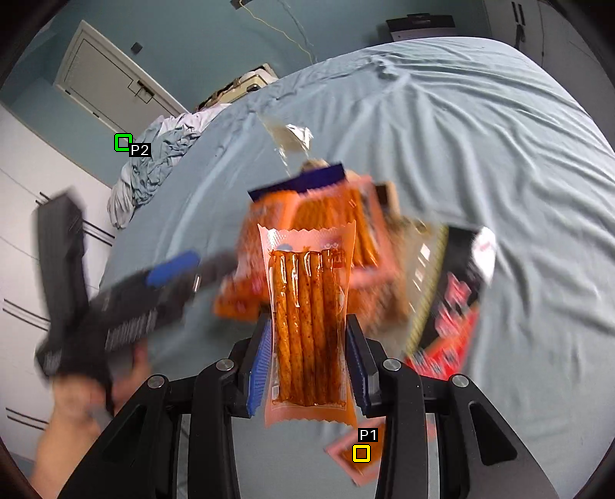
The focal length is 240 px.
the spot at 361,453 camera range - 0.175 metres.
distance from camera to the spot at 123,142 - 1.525 metres.
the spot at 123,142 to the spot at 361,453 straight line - 2.595 metres.
